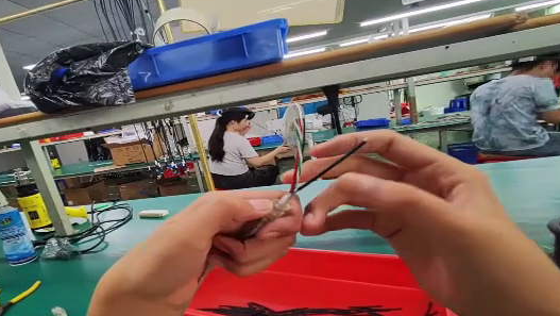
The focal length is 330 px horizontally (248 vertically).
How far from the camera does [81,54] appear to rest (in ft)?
1.525

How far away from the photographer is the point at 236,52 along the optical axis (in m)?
0.466

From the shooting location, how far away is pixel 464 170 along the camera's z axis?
0.604ft

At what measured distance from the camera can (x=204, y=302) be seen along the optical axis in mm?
479

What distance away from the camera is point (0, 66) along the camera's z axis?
0.801 metres

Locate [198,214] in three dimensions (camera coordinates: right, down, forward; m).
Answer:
(-0.038, 0.035, 0.149)

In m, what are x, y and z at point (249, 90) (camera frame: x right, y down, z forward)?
(-0.049, -0.131, 0.500)

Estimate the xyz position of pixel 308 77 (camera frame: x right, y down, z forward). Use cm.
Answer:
(3.2, -14.9, 50.9)

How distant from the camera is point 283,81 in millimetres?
504

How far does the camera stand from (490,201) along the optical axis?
0.578 ft

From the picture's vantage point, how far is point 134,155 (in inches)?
138.78

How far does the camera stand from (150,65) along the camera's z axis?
0.459m
